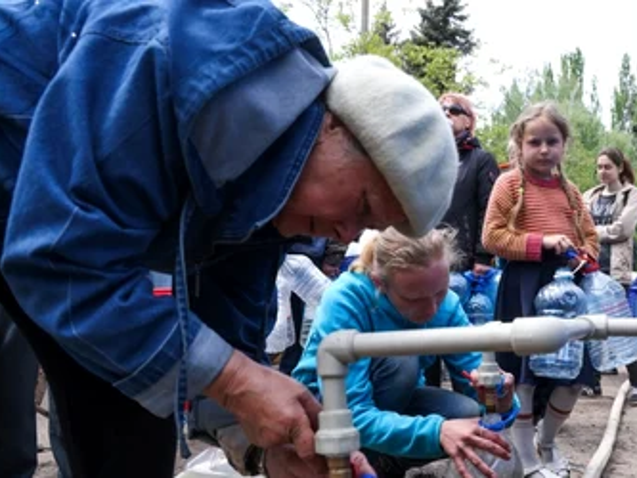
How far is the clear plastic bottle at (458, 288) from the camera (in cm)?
453.1
